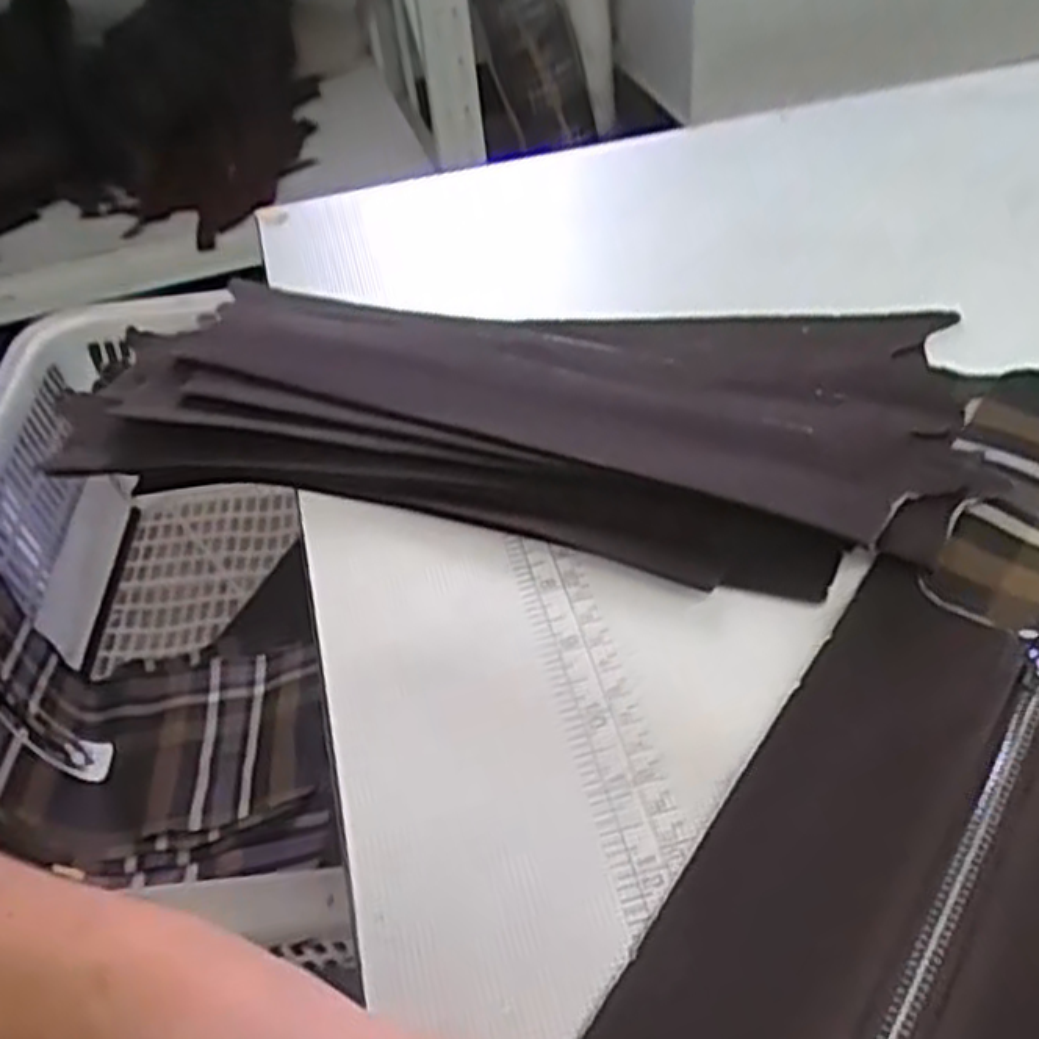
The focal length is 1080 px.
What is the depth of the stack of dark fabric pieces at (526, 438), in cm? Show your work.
Opposite edges: (66, 438), (1004, 480)
True size: about 35.8 cm
Apparent size = sqrt((1004 - 66)^2 + (480 - 438)^2) = 939 px
Distance = focal length * true size / apparent size = 1080 * 35.8 / 939 = 41.2 cm
